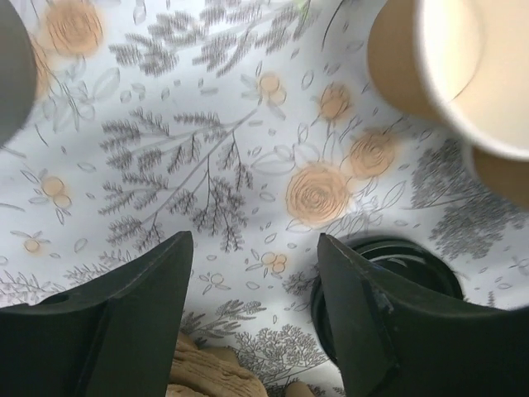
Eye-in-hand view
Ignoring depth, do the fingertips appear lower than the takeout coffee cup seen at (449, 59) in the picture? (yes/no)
Yes.

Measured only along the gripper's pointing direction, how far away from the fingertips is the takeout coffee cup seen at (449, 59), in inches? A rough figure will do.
Approximately 4 inches.

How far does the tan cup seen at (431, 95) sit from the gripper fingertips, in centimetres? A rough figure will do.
Approximately 9 centimetres.

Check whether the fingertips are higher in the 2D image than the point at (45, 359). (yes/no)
Yes.

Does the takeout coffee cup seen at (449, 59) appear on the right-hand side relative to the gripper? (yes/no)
Yes.

